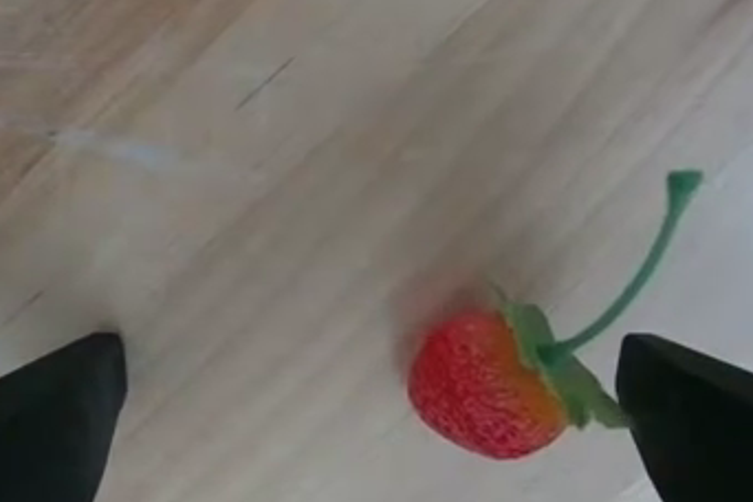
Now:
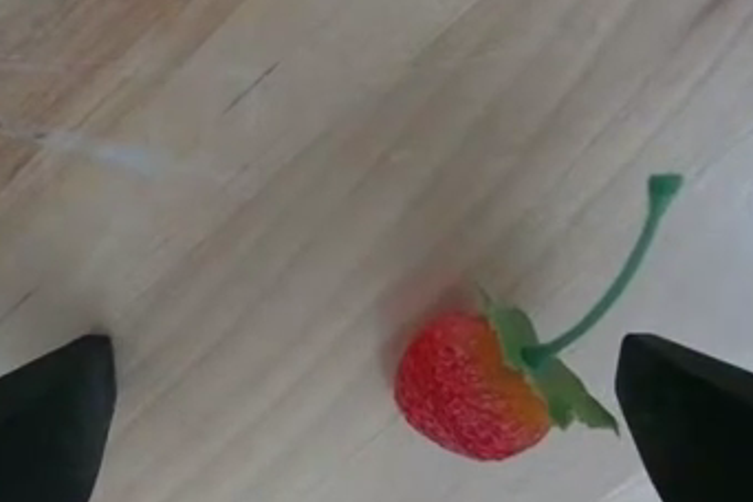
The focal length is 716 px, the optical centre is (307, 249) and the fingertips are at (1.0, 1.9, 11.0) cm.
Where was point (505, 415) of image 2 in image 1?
[521, 413]
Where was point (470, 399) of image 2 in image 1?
[484, 397]
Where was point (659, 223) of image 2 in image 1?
[679, 220]
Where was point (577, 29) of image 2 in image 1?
[593, 26]
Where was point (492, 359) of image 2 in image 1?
[508, 357]
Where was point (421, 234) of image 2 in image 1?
[436, 231]
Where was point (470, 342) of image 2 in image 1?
[485, 340]
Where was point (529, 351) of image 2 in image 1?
[545, 349]
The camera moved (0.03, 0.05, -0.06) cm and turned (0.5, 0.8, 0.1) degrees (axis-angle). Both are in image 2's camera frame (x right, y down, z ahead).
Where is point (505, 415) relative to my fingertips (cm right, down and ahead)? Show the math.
Same point in image 1: (521, 413)
Lens distortion: small
Without the rotation = (521, 413) rotated by (-0.5, -0.8, -0.1) degrees = (511, 419)
Shift in x = 511 - 505 = 6 px, too small to triangulate
Depth by eye ≈ 10.4 cm
Right of the camera = (x - centre x) × depth / focal length = (505 - 307) × 10.4 / 716 = 2.9 cm
Down from the camera = (y - centre y) × depth / focal length = (415 - 249) × 10.4 / 716 = 2.4 cm
Offset = (right, down, depth) - fingertips = (2.9, 2.4, 10.4) - (1.0, 1.9, 11.0) = (1.9, 0.5, -0.6) cm
Between the fingers? yes
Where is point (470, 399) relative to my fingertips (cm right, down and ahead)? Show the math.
Same point in image 1: (484, 397)
Lens distortion: small
Without the rotation = (484, 397) rotated by (-0.5, -0.8, -0.1) degrees = (474, 403)
Shift in x = 474 - 470 = 4 px, too small to triangulate
Depth by eye ≈ 10.4 cm
Right of the camera = (x - centre x) × depth / focal length = (470 - 307) × 10.4 / 716 = 2.4 cm
Down from the camera = (y - centre y) × depth / focal length = (399 - 249) × 10.4 / 716 = 2.2 cm
Offset = (right, down, depth) - fingertips = (2.4, 2.2, 10.4) - (1.0, 1.9, 11.0) = (1.4, 0.3, -0.6) cm
Between the fingers? yes
